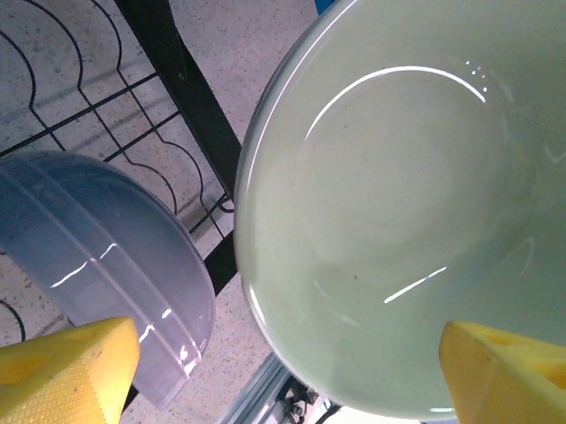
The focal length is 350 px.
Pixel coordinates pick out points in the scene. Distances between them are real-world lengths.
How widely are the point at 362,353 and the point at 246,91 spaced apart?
1.116 feet

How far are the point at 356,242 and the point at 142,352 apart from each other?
96 mm

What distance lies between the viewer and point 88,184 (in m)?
0.144

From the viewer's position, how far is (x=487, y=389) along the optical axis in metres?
0.072

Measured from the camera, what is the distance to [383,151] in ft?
0.440

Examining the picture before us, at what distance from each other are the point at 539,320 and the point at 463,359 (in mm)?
83

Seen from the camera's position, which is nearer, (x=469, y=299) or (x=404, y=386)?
(x=404, y=386)

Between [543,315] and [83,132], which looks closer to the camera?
[543,315]

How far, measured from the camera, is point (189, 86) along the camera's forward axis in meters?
0.282

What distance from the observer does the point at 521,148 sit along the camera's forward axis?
13.6cm

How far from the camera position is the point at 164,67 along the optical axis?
0.285 metres

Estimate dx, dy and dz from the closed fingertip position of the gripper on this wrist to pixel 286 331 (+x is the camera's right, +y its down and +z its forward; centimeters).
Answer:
(0.0, 0.5, 2.0)

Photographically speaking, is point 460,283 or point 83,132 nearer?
point 460,283

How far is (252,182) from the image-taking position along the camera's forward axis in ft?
0.294

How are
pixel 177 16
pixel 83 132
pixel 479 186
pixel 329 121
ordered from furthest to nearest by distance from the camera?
1. pixel 177 16
2. pixel 83 132
3. pixel 479 186
4. pixel 329 121

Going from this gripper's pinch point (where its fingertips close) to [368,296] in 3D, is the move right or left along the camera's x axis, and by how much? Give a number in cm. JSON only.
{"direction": "right", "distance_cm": 3.5}

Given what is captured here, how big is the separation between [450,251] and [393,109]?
6.9 cm

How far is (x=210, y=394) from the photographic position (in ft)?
1.166

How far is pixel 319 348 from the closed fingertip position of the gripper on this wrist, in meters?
0.036

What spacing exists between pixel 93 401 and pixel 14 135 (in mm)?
238

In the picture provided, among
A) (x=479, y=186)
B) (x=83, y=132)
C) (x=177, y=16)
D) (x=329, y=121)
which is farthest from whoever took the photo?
(x=177, y=16)

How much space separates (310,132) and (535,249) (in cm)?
10.8

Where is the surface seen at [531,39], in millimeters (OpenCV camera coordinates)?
(83, -57, 114)

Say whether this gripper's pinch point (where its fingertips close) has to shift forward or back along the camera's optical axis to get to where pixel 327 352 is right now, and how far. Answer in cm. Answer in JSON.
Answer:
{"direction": "forward", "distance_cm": 3.2}

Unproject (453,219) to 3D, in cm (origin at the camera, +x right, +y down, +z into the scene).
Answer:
(7.4, 0.3, 14.9)

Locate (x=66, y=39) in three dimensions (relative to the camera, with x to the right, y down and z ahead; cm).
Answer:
(-16.6, -13.2, 26.1)

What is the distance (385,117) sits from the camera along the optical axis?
0.422 feet
